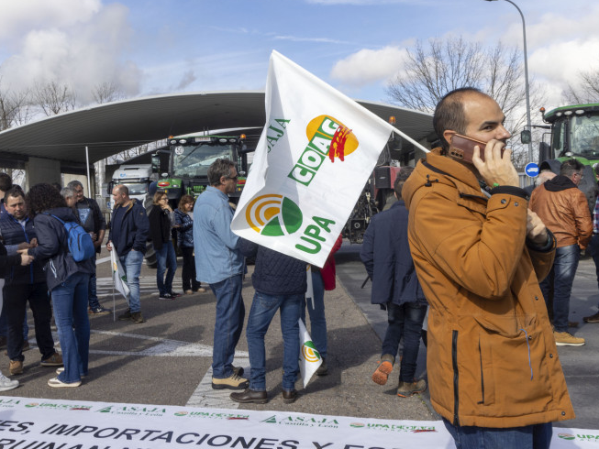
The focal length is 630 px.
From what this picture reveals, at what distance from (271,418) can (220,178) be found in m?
2.07

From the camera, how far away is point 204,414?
472 centimetres

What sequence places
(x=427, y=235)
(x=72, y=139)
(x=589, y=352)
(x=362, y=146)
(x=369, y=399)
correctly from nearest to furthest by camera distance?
1. (x=427, y=235)
2. (x=362, y=146)
3. (x=369, y=399)
4. (x=589, y=352)
5. (x=72, y=139)

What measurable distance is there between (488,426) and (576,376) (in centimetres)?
408

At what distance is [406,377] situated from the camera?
520 cm

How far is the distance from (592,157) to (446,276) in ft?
43.5

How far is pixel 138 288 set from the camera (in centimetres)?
877

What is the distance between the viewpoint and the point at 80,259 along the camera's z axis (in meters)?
5.67

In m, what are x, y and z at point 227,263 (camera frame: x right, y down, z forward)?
(-0.61, 0.33, 5.27)

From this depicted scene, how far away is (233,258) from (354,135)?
6.09ft

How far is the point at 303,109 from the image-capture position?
3.99 m

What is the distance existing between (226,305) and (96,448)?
161cm

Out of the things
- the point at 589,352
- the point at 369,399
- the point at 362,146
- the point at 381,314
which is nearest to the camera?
the point at 362,146

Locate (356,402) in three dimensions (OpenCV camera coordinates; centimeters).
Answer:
(45, 142, 504)

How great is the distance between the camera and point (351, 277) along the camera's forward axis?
1253cm

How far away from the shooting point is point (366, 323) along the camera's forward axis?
805 centimetres

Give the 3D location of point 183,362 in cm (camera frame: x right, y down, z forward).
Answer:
(-119, 141, 640)

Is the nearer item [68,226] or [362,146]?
[362,146]

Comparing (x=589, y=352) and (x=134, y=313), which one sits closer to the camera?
(x=589, y=352)

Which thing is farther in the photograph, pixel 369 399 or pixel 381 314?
pixel 381 314

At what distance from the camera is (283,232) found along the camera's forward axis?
405 centimetres

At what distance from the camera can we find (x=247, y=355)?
6.66m

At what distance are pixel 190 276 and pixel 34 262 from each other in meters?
5.06
